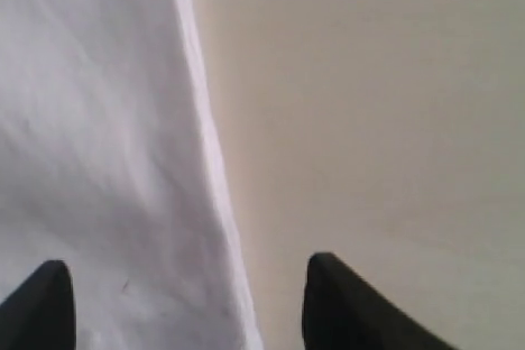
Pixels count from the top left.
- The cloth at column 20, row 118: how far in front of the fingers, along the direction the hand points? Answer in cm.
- ~3.8 centimeters
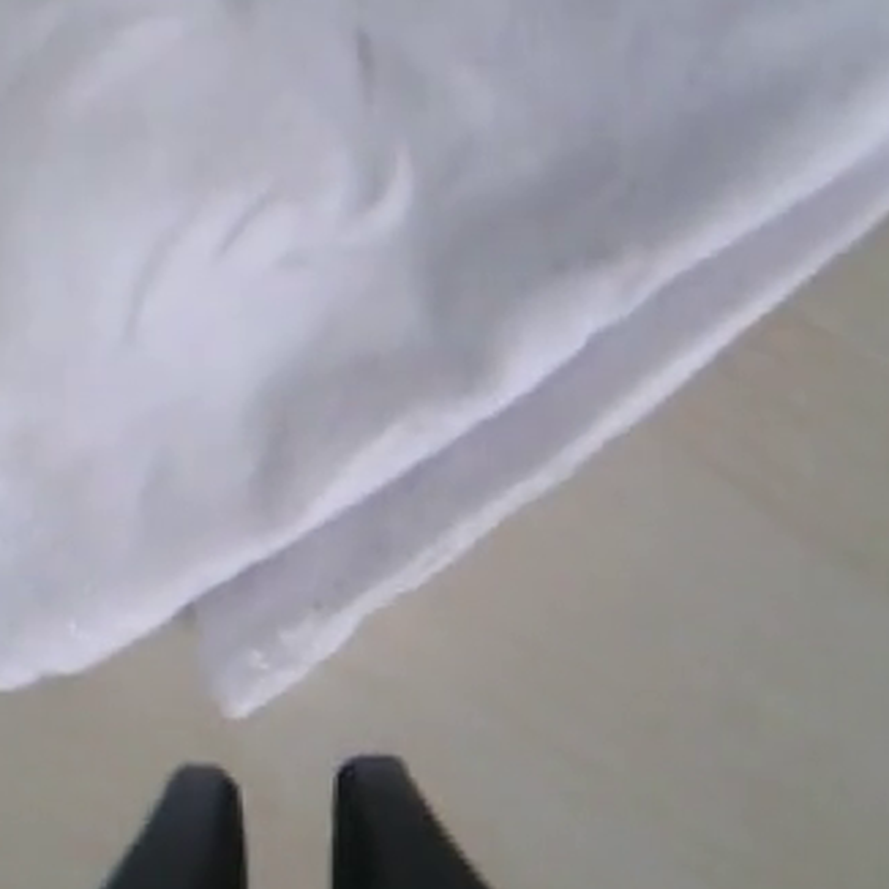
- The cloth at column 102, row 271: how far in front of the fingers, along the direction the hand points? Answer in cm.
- ~9.2 centimeters
